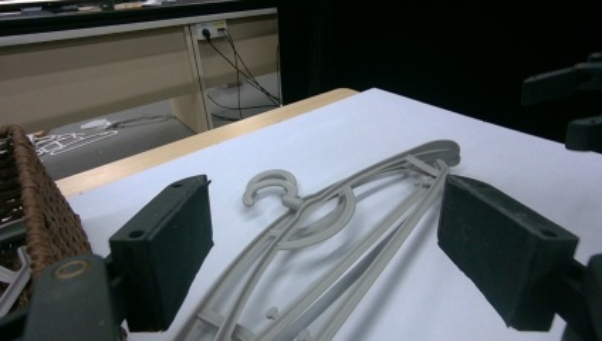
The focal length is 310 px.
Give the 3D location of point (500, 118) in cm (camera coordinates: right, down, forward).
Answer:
(60.7, -15.8, 93.0)

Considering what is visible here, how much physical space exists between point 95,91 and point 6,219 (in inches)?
54.13

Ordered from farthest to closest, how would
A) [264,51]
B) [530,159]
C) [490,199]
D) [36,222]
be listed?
[264,51], [530,159], [36,222], [490,199]

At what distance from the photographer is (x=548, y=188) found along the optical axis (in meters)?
0.389

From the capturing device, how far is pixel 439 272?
0.290 meters

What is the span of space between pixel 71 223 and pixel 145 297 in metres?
0.280

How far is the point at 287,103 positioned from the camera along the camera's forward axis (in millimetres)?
1637

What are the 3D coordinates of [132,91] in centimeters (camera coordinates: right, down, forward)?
(-83.6, -39.2, 152.0)

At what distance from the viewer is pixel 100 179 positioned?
0.453m

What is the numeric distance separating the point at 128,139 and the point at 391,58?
65.84 inches

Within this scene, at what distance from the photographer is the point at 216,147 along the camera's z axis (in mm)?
497

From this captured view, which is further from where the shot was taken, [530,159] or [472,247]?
[530,159]

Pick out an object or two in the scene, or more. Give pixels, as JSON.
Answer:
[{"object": "hangers", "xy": [334, 235]}]

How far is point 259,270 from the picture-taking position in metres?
0.273

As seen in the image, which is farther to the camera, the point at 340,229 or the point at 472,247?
the point at 340,229

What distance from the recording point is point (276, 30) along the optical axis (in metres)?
1.790

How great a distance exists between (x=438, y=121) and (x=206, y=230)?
0.547 m

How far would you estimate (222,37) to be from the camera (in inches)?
64.14
